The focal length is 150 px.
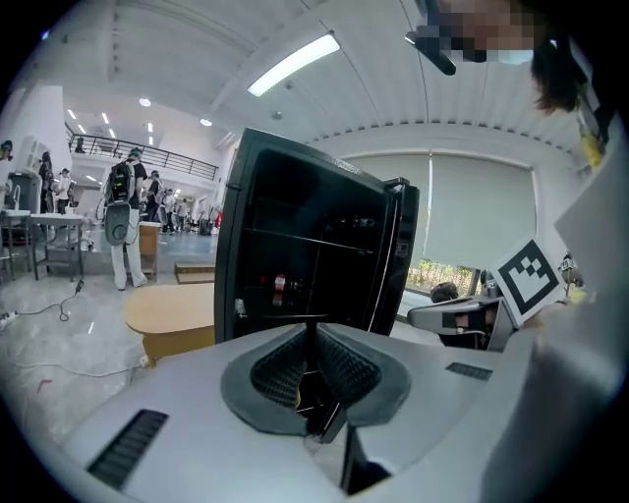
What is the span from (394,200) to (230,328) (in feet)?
1.439

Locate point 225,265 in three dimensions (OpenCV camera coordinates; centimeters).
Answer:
(-13.7, 2.4, 21.1)

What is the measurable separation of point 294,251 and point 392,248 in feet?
1.036

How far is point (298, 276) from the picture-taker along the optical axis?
53.5 centimetres

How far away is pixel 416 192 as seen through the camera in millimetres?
292

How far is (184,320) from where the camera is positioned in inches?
17.56

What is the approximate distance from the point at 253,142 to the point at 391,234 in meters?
0.338

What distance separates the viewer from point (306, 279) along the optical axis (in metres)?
0.551

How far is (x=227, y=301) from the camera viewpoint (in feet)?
0.714

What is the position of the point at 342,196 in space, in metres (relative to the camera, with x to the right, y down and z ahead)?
(0.072, -0.131, 0.348)

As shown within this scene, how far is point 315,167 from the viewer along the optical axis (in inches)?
9.80

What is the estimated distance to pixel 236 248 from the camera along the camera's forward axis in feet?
0.700

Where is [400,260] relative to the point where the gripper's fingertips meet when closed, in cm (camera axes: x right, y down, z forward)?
(19.5, -2.8, 20.6)

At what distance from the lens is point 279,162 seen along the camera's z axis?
0.792 ft

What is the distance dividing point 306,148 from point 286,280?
0.414 metres

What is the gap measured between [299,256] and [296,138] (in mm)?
2561

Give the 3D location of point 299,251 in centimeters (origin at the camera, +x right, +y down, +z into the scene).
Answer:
(-5.0, 0.7, 52.2)

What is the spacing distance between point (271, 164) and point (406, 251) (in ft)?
1.111

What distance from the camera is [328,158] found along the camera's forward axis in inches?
9.65
